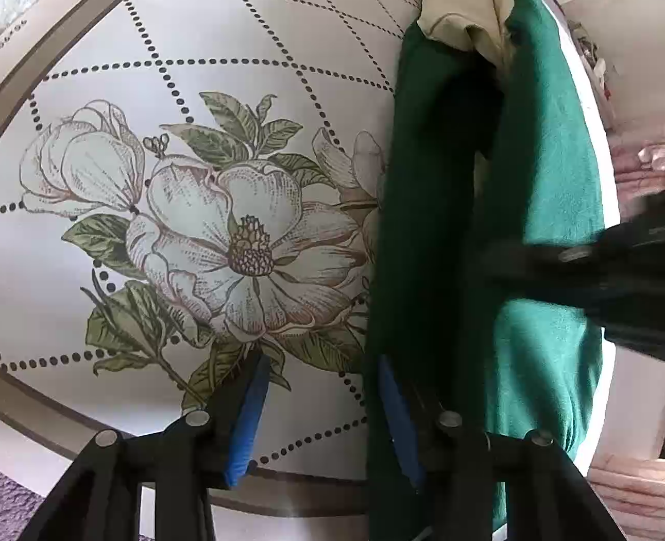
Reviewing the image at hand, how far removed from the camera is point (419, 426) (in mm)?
78

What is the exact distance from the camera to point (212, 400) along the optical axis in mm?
81

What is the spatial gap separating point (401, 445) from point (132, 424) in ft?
0.279

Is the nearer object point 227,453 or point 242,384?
point 227,453

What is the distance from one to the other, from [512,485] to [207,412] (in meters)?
0.087

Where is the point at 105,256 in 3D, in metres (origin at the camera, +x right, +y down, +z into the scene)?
(-0.070, -0.005, 0.079)

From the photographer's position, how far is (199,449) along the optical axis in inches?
2.60

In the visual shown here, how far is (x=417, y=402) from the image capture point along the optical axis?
0.289 feet

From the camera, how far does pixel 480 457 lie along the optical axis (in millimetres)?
62

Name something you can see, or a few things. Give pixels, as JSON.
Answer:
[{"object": "large pale magnolia flower", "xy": [237, 246]}, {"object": "dark green fleece varsity jacket", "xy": [546, 173]}, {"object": "white quilted bedspread", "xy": [123, 95]}]

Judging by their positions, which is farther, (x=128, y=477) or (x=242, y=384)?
(x=242, y=384)

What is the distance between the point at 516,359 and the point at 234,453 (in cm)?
10.3

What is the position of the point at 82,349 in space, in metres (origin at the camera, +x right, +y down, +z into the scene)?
(-0.077, 0.024, 0.072)

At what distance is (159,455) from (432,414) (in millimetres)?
75

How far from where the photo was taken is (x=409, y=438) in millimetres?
78

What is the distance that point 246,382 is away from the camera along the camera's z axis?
0.089 m

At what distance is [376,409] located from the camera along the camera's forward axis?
0.116m
